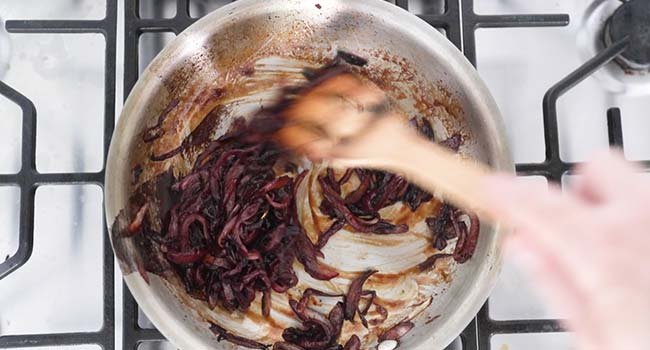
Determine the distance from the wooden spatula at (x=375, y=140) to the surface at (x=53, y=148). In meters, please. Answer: Around 0.215 meters
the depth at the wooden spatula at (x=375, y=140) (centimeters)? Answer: Around 70.4 centimeters
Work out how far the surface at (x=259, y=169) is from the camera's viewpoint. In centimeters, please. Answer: Around 74.3 centimeters
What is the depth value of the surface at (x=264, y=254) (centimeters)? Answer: Around 72.8 centimeters
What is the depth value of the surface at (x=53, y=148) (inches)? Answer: Around 28.3 inches
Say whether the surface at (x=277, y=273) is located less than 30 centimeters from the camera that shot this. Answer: No
